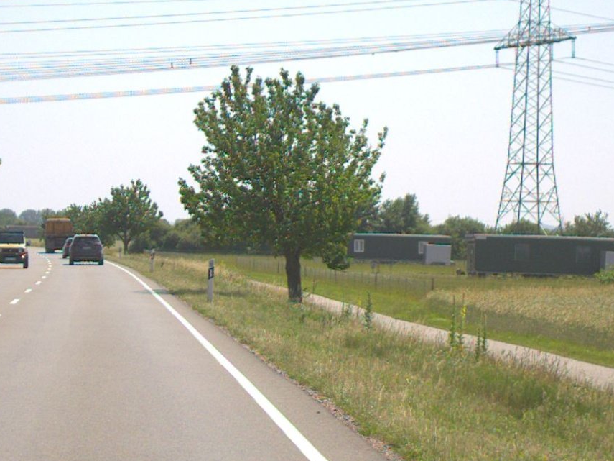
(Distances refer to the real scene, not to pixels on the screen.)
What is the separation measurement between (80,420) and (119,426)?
530 mm

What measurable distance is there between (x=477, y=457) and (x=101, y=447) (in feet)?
8.94

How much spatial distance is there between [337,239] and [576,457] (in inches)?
2008

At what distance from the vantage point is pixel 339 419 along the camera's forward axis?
68.5ft

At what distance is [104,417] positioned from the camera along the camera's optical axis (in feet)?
68.0

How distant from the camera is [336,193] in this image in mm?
69694

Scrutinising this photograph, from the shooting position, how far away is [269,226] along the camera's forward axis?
232 feet

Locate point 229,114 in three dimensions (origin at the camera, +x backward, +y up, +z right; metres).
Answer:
(-70.87, 3.31, -2.24)

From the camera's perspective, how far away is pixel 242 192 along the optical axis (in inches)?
2725

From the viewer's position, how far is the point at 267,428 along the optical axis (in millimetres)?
19504

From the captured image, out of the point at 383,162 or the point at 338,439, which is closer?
the point at 338,439

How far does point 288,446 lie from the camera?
17961mm

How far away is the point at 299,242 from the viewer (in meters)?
69.4

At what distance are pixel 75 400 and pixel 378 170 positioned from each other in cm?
4703

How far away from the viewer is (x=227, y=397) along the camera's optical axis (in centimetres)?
2342

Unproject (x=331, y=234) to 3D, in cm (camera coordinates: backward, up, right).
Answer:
(-6893, -10, 67)

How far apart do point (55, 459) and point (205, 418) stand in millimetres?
4083

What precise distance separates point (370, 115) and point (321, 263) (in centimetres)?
446

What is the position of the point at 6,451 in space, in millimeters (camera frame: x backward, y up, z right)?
(-17443, -1562, -2140)
